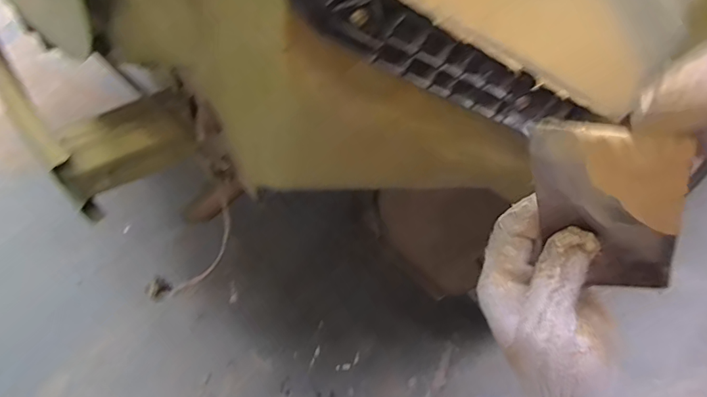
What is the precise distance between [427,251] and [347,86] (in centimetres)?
40.3

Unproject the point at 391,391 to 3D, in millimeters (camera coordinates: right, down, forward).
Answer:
(71, 355, 901)

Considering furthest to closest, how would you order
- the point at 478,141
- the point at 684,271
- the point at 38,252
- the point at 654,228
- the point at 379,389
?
the point at 38,252, the point at 684,271, the point at 379,389, the point at 478,141, the point at 654,228

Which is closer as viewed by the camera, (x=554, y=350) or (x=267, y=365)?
(x=554, y=350)

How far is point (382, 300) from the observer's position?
3.219 ft

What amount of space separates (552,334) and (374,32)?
20.8cm

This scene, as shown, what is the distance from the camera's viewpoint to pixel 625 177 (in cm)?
25.1

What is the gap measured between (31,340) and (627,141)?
119.2 centimetres

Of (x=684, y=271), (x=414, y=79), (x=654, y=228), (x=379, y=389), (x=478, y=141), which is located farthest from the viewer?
(x=684, y=271)

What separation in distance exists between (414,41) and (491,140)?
117 millimetres

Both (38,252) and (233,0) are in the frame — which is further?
(38,252)

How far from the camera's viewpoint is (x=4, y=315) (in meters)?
1.06

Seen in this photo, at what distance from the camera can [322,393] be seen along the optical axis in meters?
0.91

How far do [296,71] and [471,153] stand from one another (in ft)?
0.53

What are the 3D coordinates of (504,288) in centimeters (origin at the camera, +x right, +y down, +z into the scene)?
(9.8, 5.8, 31.5)

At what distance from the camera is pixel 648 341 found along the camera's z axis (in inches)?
37.42

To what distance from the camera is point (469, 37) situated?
312mm

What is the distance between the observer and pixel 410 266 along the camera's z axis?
0.78 m

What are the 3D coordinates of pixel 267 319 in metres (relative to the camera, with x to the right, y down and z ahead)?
(-0.171, 0.241, 0.990)

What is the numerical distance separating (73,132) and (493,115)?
44.9cm

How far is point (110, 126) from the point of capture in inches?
22.06

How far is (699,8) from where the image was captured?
2.335 ft

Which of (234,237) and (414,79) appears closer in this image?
(414,79)
